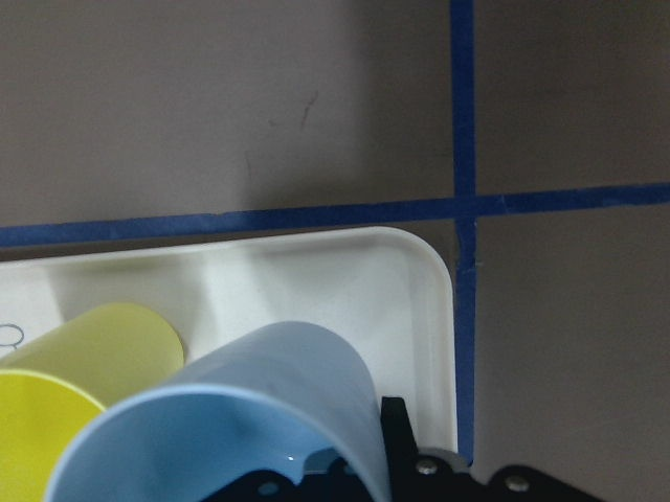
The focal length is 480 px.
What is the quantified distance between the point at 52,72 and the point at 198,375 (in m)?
0.167

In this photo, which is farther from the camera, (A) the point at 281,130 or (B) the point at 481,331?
(B) the point at 481,331

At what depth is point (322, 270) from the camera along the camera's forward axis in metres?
0.235

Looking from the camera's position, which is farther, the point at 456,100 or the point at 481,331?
the point at 481,331

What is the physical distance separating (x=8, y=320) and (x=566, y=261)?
0.279m

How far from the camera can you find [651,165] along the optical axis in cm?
22.3

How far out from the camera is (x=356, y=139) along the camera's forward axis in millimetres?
221

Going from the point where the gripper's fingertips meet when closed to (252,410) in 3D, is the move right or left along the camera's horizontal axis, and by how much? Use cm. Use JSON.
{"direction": "left", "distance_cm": 4.4}

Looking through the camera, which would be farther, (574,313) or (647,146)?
(574,313)

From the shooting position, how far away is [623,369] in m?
0.253

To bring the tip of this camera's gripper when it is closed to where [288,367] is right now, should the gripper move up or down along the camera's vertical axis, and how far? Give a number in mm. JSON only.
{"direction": "up", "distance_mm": 25}

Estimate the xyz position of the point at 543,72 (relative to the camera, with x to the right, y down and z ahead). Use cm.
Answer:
(9.0, -7.8, 21.2)

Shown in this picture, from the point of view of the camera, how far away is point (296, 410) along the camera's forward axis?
0.113 m

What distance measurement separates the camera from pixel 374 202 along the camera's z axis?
9.00 inches

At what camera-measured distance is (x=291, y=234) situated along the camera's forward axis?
232 mm

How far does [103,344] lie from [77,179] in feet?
0.280

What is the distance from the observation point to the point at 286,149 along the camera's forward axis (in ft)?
0.728

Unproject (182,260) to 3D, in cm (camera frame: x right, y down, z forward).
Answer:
(-7.6, 0.5, 23.4)

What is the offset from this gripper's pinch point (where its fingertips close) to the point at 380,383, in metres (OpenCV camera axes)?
(0.010, 0.011, 0.093)

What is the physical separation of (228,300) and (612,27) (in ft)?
0.699

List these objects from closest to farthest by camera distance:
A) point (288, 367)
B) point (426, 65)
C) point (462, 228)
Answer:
point (288, 367) → point (426, 65) → point (462, 228)

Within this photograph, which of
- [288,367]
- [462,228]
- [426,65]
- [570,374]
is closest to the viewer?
[288,367]

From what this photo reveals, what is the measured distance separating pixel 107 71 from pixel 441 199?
6.32 inches

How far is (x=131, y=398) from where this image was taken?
13.0 cm

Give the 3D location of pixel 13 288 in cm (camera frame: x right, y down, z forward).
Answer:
(-16.0, 1.9, 23.7)

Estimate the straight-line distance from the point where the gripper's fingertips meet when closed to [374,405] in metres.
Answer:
0.009

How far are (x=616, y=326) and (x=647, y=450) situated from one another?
0.081 meters
